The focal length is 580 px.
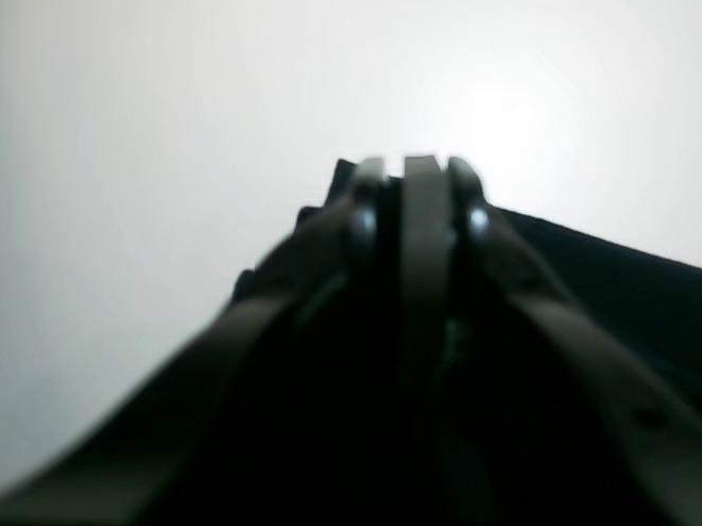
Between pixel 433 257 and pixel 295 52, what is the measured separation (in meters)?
0.15

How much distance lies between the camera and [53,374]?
0.20 m

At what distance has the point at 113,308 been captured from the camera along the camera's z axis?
0.659 feet

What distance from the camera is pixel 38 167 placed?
0.718ft

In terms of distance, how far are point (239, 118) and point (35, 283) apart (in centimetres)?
8.9

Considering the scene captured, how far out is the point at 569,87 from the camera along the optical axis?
0.20 m

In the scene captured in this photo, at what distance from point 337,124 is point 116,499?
0.564 feet

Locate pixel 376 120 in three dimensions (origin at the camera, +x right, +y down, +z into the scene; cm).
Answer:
(1.0, -5.2, 20.8)

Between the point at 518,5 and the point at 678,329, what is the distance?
0.13 metres

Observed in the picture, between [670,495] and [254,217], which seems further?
[254,217]

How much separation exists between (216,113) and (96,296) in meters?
0.08

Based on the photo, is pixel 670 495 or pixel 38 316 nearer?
pixel 670 495

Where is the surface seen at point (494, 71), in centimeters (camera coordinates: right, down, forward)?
(5.4, -7.1, 20.8)

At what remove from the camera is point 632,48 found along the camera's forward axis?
20.4cm

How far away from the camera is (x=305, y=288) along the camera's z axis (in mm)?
88

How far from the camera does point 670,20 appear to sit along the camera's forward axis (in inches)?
8.08

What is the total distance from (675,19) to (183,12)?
0.19 meters

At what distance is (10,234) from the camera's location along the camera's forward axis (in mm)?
212

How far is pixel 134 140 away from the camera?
8.55 inches

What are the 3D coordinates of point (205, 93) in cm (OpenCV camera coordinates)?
(-5.4, -6.4, 21.9)
